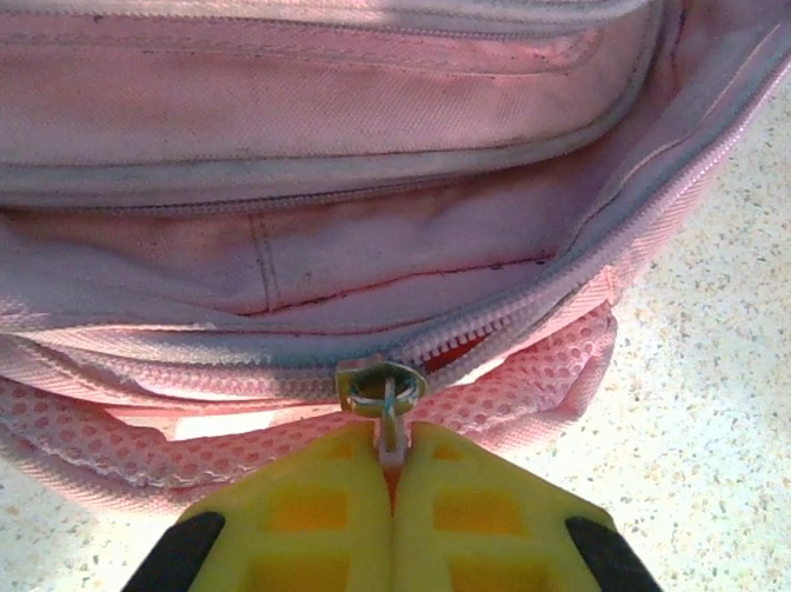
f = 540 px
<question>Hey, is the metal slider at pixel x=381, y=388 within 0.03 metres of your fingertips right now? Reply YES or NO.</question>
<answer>YES</answer>
